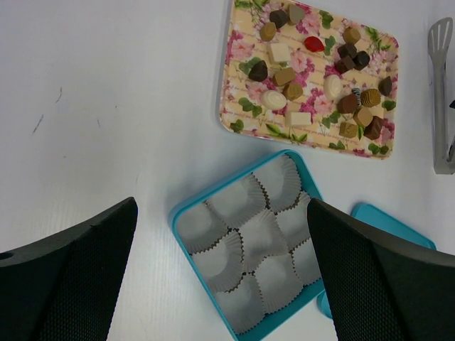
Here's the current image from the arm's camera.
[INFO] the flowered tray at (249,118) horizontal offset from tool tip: 1.4 inches right
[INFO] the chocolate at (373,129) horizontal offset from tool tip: 9.3 inches right
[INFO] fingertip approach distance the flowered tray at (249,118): 8.9 inches
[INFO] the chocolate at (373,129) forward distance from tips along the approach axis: 9.8 inches
